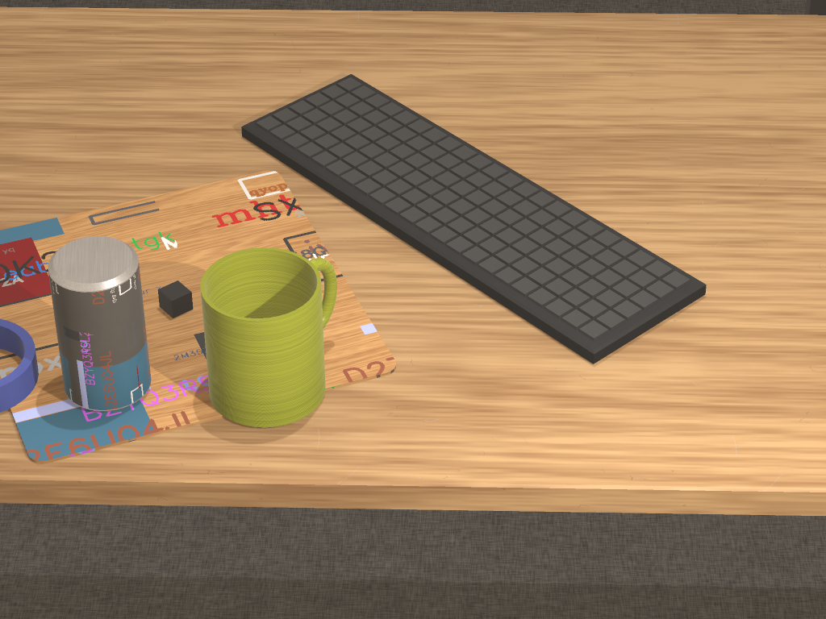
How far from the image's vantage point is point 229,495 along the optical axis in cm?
157.3

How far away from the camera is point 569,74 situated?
78.74 inches

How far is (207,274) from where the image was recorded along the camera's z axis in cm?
158.8

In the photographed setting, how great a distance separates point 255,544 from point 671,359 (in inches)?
50.44

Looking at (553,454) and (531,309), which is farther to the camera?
(531,309)

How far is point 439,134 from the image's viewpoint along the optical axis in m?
1.892

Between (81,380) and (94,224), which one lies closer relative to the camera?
(81,380)

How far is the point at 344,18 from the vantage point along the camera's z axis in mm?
2081

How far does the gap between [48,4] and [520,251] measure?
2.401m

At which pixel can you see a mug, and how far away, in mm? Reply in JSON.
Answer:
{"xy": [268, 351], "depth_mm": 1562}

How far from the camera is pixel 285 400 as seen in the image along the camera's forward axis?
62.80 inches

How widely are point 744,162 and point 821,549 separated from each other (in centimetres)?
108.6

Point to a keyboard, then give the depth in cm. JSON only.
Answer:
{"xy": [477, 217], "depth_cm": 179.3}

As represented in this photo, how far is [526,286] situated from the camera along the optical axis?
1.718 m

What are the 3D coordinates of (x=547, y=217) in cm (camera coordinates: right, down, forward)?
(11.2, -7.7, 179.2)

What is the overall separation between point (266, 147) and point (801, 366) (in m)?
0.522

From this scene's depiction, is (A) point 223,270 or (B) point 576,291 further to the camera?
(B) point 576,291

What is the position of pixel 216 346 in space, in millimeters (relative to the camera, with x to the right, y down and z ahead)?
(-144, 27, 1577)

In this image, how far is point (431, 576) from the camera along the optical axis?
9.205ft
